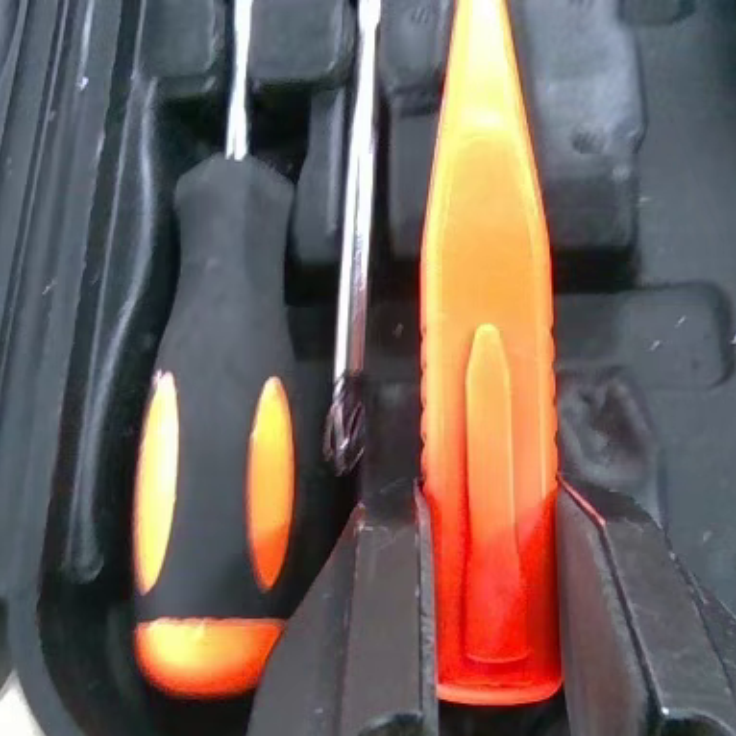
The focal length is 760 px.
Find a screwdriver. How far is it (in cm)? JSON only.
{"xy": [489, 298], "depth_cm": 9.5}
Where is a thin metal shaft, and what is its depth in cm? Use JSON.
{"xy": [343, 433], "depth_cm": 10.7}
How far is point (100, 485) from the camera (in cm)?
10.6
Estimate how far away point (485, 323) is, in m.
0.09
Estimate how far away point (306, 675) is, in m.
0.06
